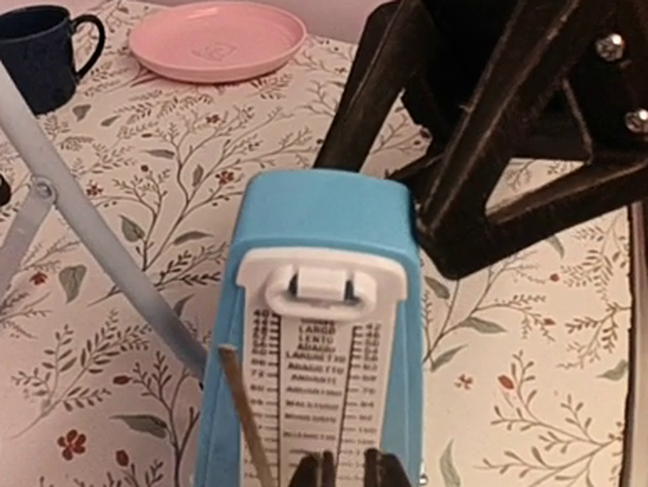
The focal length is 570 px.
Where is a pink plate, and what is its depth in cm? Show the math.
Location: (197, 42)
Edge pixels: (130, 42), (303, 42)
Size in the image = 303 - 130 = 173 px
Actual size ≈ 19.6 cm
Depth = focal length * actual size / size in the image = 570 * 19.6 / 173 = 64.6 cm
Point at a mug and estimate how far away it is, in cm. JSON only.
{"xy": [29, 57], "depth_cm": 46.0}
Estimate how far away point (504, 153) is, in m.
0.114
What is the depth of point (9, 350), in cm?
29.5
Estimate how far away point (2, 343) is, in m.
0.297
